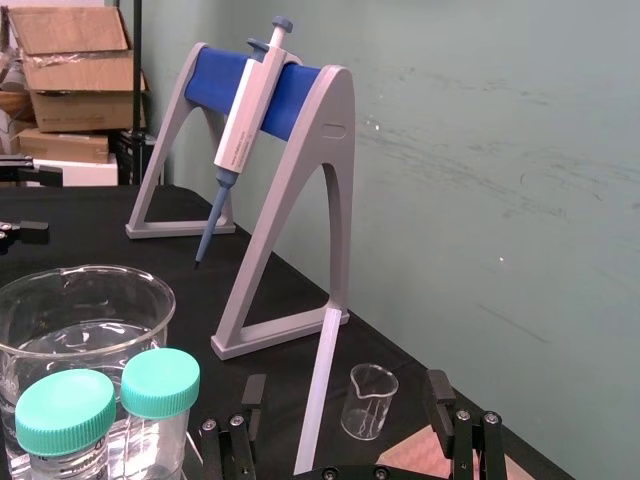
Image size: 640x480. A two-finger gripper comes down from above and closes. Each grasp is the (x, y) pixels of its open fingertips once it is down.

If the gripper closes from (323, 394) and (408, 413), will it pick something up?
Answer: Yes

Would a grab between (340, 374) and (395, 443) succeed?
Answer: Yes

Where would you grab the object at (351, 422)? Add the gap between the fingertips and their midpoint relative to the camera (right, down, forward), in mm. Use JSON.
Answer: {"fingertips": [[331, 393], [400, 419]], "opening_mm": 61, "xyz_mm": [35, 135, 330]}

